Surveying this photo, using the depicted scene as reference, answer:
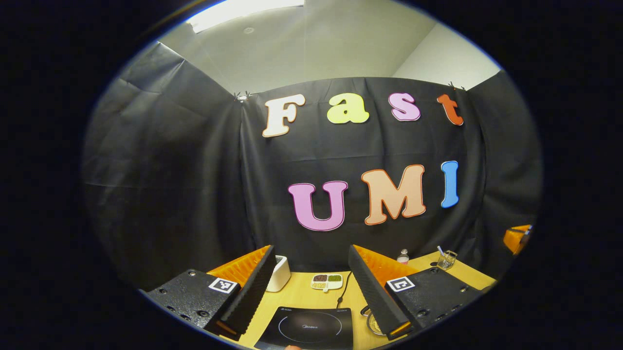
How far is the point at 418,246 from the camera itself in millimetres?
655

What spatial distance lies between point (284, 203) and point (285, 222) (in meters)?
0.114

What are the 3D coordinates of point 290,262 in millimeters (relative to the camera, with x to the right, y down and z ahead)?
(-122, 560, 769)

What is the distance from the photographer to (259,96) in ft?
2.979

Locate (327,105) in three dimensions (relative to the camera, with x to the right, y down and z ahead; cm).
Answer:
(9.0, -46.1, 79.4)

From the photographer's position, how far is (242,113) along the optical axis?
2.958 feet

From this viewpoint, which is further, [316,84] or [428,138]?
[316,84]

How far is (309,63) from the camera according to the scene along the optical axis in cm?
127.0

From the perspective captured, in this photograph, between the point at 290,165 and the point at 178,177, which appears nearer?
the point at 178,177

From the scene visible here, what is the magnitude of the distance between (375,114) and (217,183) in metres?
0.899

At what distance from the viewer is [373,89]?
0.750m

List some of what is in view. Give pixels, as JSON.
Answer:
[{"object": "pot", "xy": [374, 324]}, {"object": "induction cooktop", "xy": [306, 329]}]

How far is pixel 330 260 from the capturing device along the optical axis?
734mm

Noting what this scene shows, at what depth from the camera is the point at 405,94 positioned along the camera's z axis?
0.713 metres

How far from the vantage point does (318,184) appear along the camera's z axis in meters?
0.763

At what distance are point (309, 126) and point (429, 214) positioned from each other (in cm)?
86.2

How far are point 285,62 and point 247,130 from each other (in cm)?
109.0

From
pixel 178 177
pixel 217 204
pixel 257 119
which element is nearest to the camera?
pixel 178 177
